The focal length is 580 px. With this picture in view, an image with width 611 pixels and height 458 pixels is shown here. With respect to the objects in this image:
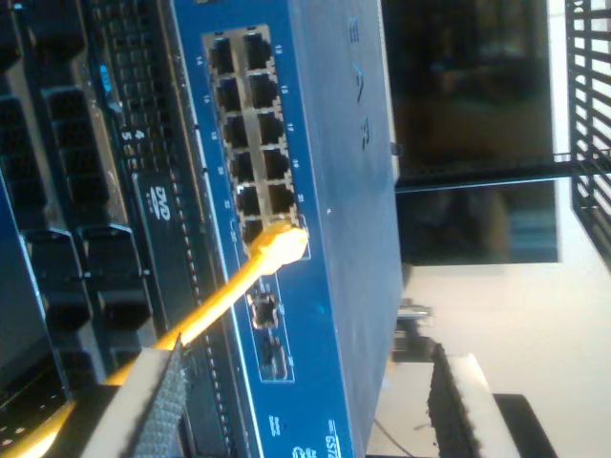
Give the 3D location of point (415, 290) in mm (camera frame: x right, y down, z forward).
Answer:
(628, 387, 3542)

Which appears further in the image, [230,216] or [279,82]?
[230,216]

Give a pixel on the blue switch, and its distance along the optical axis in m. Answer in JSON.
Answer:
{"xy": [334, 191], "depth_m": 0.253}

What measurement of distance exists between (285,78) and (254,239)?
6.6 centimetres

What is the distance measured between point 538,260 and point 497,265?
228 millimetres

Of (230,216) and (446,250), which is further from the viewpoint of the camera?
(446,250)

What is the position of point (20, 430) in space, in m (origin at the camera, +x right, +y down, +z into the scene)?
(-0.196, 0.137, 0.392)

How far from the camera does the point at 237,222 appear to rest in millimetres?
237

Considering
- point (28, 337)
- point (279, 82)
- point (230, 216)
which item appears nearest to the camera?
point (279, 82)

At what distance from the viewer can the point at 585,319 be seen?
3.399 m

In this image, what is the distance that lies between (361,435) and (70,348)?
14.0 centimetres

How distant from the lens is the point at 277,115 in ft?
0.719

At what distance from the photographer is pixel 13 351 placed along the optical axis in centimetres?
39.2

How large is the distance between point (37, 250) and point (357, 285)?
147mm

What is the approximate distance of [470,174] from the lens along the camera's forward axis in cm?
94.9

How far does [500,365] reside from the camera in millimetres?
3593

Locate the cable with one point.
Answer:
(279, 244)

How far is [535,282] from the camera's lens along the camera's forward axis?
11.097 ft

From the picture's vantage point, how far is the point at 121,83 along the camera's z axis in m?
0.216
